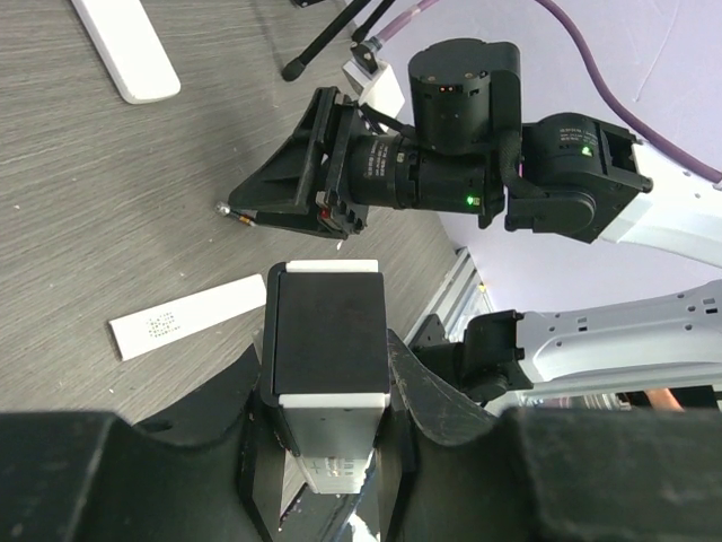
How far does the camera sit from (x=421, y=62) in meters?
0.309

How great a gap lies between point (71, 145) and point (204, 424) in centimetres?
33.6

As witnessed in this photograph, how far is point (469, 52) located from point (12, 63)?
11.82 inches

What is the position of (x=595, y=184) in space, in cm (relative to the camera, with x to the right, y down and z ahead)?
(15.0, -5.5, 31.9)

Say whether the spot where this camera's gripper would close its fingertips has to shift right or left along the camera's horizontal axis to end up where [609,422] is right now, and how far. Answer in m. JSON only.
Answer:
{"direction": "right", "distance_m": 0.028}

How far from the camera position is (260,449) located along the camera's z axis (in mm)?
83

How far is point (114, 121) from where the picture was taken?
1.196 feet

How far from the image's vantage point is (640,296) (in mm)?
781

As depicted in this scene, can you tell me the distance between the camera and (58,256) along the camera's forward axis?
30.7 centimetres

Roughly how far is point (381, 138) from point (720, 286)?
330 millimetres

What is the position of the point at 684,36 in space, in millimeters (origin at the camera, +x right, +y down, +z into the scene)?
(396, -288, 613)

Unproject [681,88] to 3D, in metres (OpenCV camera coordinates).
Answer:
(0.408, -0.232, 0.636)

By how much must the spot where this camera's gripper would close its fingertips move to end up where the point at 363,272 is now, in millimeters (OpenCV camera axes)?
(11, -18, -52)

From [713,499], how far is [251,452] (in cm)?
6.0

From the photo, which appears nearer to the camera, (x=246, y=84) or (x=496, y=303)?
(x=246, y=84)

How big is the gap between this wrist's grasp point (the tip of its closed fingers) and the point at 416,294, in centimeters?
54.9

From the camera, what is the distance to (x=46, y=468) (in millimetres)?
31

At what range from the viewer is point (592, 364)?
488mm

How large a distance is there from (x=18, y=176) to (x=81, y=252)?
0.060 meters

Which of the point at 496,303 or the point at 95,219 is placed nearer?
the point at 95,219

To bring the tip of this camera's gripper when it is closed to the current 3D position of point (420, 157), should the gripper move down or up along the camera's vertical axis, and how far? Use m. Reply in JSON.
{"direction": "up", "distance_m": 0.102}

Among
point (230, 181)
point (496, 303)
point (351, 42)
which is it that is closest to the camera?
point (230, 181)

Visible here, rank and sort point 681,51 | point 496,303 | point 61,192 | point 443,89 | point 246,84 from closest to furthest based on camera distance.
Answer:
point 443,89 → point 61,192 → point 246,84 → point 681,51 → point 496,303

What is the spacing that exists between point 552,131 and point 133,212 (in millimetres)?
309

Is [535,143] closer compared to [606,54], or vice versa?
[535,143]

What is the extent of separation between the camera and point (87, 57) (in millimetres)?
357

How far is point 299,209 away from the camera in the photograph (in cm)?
37.2
